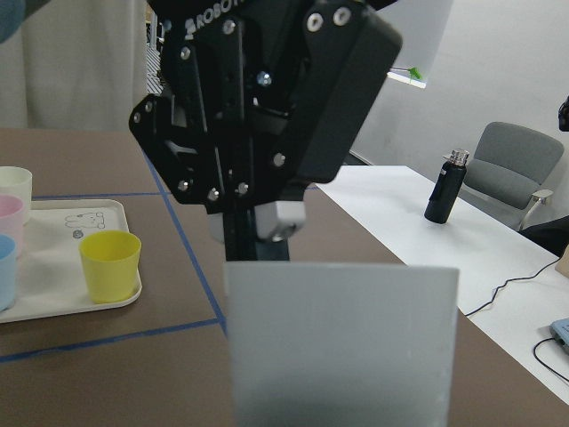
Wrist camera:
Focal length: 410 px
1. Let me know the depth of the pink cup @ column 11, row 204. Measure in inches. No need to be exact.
24 in
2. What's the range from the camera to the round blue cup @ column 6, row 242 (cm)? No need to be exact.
53 cm
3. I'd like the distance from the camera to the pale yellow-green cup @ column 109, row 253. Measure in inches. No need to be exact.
23 in
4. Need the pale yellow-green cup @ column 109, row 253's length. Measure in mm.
98 mm
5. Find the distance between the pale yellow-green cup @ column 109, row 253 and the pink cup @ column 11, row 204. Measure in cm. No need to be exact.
18 cm
